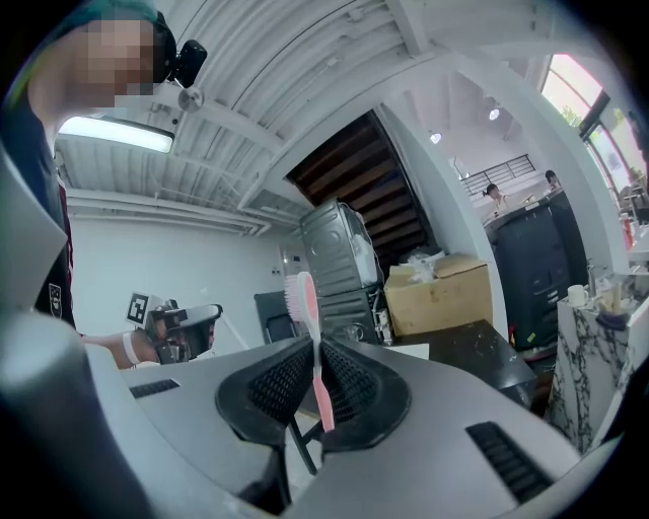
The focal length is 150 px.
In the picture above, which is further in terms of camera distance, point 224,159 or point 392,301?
point 224,159

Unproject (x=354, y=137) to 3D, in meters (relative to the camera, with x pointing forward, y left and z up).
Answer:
(1.438, -0.361, 1.378)

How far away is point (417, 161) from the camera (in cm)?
121.1

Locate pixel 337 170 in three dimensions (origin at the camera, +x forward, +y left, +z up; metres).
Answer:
(1.828, -0.194, 1.159)

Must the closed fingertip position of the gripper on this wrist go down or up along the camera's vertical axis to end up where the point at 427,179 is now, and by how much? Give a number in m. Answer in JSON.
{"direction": "up", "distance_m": 0.814}

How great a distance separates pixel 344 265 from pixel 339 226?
34.1cm

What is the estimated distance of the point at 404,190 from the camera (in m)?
1.851

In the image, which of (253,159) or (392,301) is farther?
(253,159)

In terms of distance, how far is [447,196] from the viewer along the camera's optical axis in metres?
0.858

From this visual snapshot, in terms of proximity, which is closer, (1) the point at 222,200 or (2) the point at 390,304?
(2) the point at 390,304

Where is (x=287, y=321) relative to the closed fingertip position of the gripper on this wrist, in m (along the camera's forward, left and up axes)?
(2.423, 0.600, -1.033)

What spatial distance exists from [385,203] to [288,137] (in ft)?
5.175

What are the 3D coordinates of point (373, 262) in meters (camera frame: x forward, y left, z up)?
(1.395, -0.482, -0.023)

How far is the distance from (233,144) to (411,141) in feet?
5.932

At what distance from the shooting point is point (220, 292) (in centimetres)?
199.5

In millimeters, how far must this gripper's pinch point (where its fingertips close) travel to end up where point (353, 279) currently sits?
1157

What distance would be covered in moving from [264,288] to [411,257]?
93.43 inches

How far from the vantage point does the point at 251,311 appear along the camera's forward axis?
2250 mm

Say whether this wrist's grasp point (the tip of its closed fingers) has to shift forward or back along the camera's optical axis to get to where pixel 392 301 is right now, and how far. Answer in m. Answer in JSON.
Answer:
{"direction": "forward", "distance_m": 0.680}

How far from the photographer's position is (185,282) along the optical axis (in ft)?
5.454

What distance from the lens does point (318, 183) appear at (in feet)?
6.555

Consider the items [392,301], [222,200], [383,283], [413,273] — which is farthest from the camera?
[222,200]

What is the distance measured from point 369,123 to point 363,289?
1.760m

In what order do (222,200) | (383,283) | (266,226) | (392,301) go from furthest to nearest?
(266,226), (222,200), (383,283), (392,301)

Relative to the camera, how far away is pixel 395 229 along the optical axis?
244.8cm

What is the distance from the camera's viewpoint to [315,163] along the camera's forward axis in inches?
68.52

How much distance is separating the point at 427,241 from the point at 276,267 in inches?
111.00
